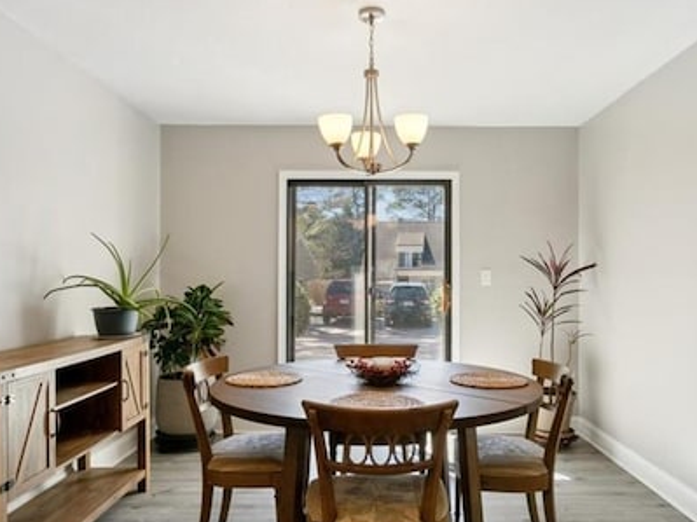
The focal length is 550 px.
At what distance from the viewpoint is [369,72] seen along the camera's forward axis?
2.70m

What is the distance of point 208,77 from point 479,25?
1642mm

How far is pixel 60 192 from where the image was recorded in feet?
10.1

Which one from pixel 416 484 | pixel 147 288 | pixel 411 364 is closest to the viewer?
pixel 416 484

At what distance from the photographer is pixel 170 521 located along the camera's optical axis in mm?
2732

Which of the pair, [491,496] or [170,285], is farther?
[170,285]

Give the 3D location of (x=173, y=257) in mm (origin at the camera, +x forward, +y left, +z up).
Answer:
(4423, 1415, 23)

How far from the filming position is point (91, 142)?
3429mm

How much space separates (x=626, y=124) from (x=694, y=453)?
209 cm

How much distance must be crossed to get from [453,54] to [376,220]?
1.68 metres

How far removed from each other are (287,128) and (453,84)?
1480 millimetres

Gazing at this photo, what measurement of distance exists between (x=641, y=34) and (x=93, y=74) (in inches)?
121

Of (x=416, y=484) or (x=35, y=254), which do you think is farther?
(x=35, y=254)

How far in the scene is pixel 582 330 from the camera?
14.1ft

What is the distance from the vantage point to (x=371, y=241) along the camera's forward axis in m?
4.52

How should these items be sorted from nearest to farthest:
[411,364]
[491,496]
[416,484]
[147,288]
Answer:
[416,484]
[411,364]
[491,496]
[147,288]

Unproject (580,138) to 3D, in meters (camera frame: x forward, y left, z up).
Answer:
(4.47, -1.84, 0.96)

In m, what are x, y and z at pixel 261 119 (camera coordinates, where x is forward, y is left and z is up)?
(4.31, 0.68, 1.09)

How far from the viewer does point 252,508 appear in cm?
289

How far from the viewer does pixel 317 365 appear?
9.60 ft

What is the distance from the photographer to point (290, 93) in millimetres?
3715

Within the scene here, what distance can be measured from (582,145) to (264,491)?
3499 millimetres

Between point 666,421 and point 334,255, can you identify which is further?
point 334,255
